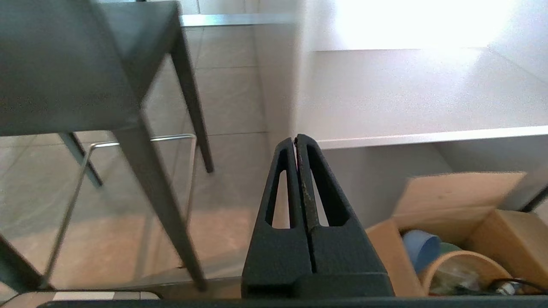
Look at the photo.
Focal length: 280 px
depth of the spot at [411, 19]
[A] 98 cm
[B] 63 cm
[B]
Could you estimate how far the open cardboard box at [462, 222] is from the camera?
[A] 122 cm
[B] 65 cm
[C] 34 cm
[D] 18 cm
[B]
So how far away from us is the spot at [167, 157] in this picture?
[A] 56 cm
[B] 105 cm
[B]
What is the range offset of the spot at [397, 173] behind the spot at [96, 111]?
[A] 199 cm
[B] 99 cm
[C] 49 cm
[C]
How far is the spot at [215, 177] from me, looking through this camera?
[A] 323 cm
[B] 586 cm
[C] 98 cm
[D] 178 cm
[C]
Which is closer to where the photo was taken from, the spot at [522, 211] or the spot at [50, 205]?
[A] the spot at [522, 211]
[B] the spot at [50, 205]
[A]
